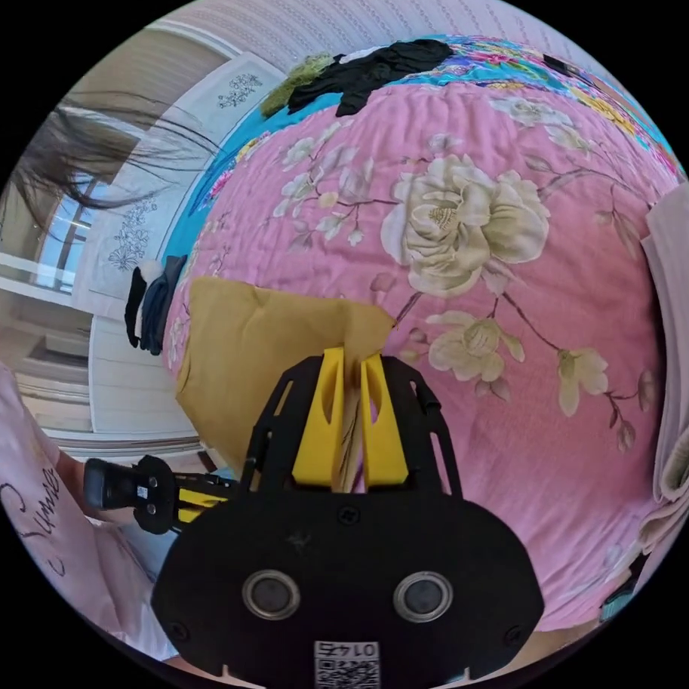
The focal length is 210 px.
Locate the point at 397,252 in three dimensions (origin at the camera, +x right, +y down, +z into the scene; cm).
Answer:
(5.0, -8.8, 18.7)

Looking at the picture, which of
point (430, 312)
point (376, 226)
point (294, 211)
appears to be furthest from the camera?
point (294, 211)

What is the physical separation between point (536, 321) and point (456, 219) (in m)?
0.111

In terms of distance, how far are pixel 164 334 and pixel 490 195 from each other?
0.823 meters

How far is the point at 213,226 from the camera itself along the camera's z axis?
0.442 meters

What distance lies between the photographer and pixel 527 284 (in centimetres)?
11.6

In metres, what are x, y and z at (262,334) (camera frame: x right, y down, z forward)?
(-0.097, -0.012, 0.240)

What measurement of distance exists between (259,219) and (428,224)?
0.285 m

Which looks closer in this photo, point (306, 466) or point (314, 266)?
point (306, 466)

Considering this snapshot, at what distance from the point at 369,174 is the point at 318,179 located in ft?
0.299

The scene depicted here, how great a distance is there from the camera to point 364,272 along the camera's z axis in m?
0.201

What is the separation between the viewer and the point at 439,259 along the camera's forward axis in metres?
0.163

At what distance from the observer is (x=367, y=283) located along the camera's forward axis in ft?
0.642

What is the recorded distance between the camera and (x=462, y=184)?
152 millimetres

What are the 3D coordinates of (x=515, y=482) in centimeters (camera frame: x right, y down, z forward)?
(11.9, 9.6, 9.8)

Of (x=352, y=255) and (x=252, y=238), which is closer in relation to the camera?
(x=352, y=255)

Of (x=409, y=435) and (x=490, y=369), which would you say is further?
(x=490, y=369)

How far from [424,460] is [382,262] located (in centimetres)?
17.8

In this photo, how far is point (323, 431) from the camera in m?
0.071

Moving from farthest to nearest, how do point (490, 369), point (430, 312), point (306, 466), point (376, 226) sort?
point (376, 226), point (430, 312), point (490, 369), point (306, 466)

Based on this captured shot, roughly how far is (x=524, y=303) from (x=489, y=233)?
2.66 inches

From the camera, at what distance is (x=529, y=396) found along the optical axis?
0.105m

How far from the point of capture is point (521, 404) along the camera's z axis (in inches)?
4.23
